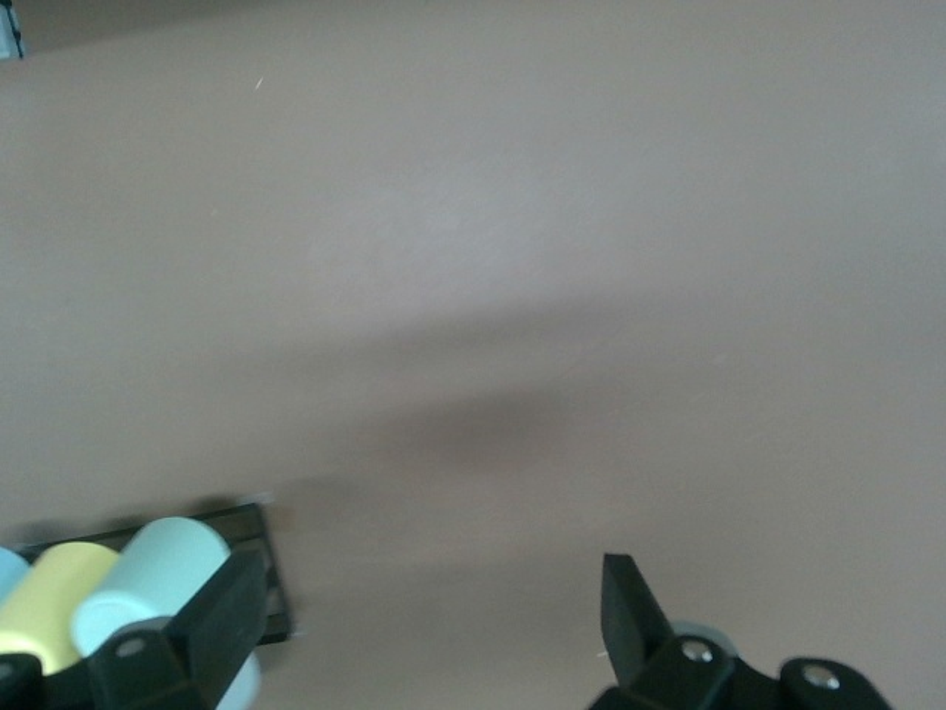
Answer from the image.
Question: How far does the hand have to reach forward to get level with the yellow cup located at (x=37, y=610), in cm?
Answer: Looks like 20.1 cm.

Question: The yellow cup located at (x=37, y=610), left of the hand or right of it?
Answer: Easy: left.

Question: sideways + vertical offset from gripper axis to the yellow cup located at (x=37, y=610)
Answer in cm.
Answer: Shift 27.8 cm left and 13.2 cm down.

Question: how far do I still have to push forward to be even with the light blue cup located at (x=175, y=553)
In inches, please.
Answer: I'd say 9.1 in.

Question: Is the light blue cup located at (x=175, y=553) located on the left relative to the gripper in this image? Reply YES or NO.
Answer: YES.

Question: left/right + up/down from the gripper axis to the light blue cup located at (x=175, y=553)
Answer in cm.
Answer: Go 20.2 cm left and 10.8 cm down.

